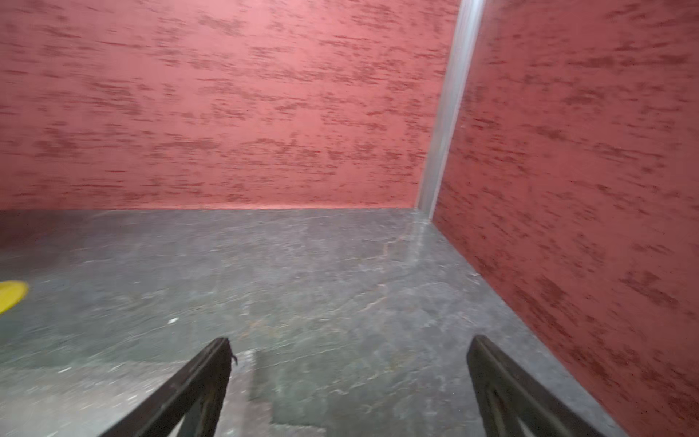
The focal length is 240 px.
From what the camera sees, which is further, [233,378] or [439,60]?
[439,60]

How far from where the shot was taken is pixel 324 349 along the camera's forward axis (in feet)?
0.909

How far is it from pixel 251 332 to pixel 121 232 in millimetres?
331

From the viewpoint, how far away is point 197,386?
0.252 ft

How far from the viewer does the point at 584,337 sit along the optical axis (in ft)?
1.003

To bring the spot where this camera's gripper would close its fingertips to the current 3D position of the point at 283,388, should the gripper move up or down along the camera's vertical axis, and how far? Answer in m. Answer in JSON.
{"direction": "down", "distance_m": 0.107}

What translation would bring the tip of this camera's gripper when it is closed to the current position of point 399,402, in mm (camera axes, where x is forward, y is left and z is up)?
(141, -52, -119)

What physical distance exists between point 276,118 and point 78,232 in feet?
1.281

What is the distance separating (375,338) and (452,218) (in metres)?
0.369

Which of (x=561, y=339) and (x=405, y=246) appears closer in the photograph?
(x=561, y=339)

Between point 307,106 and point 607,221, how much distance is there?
490 mm

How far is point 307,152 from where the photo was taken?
0.544 m

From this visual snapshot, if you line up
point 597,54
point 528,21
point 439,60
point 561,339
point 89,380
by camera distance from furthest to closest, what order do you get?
point 439,60 → point 528,21 → point 561,339 → point 597,54 → point 89,380

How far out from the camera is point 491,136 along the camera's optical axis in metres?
0.451

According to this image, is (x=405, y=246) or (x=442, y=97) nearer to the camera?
(x=405, y=246)

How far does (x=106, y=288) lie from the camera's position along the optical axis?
1.057 feet

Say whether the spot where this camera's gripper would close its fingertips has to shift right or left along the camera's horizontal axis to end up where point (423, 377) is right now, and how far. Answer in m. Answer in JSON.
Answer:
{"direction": "right", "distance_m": 0.083}

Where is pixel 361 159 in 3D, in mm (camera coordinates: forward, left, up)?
(578, -38, 120)

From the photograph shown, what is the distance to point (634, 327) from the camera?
0.853 feet

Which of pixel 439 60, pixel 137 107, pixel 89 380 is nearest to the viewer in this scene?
pixel 89 380

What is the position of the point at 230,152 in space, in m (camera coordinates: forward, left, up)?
(0.515, 0.240, 0.120)

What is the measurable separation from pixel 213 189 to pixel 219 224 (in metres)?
0.105

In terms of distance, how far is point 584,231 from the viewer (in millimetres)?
306

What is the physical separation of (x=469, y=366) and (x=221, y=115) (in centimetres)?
53.8

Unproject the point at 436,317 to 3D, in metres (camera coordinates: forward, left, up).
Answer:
(0.329, -0.123, -0.129)

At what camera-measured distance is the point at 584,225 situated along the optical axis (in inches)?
12.02

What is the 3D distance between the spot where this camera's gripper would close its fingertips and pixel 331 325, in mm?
224
